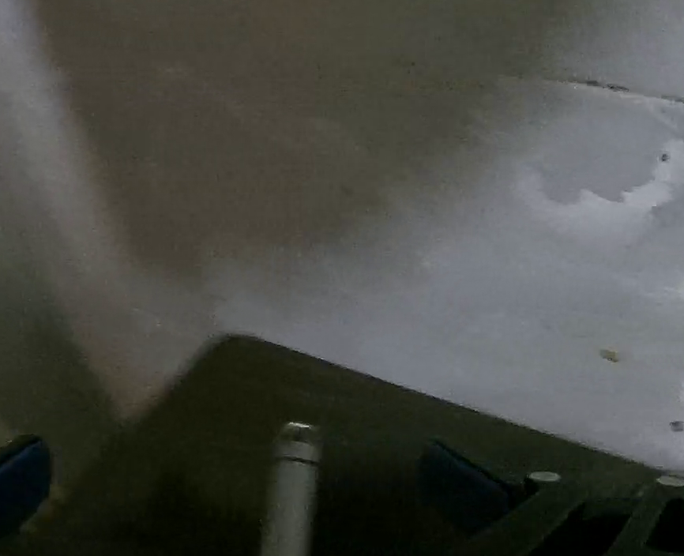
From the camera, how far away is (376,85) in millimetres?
178

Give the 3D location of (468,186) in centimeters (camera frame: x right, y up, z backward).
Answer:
(4.1, 2.9, -18.5)

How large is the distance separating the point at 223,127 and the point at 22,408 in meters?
0.412

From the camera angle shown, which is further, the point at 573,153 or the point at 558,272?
the point at 558,272

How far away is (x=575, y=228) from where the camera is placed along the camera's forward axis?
17.3cm

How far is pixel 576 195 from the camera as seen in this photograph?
0.166 metres

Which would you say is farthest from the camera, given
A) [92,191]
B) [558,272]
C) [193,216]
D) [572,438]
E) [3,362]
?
[3,362]

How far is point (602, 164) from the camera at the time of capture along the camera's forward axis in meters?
0.155

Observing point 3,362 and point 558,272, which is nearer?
point 558,272

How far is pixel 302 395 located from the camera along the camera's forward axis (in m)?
0.254

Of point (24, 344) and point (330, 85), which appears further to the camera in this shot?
point (24, 344)

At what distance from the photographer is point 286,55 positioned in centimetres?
18.7

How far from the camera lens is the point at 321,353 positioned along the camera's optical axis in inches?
11.06

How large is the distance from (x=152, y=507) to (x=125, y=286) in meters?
0.169

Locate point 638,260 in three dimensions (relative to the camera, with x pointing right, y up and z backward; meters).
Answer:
(0.093, 0.006, -0.166)

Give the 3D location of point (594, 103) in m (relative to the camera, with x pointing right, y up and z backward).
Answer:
(0.070, 0.047, -0.146)

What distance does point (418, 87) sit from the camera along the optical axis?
171 mm

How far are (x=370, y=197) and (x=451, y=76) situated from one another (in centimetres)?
5.9

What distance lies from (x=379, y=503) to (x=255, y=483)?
1.97 inches

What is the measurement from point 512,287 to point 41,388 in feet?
1.535

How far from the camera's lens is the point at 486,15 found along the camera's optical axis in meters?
0.146

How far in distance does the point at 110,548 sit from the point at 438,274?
0.538 ft

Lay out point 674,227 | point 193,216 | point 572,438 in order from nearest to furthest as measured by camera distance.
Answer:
point 674,227 → point 572,438 → point 193,216
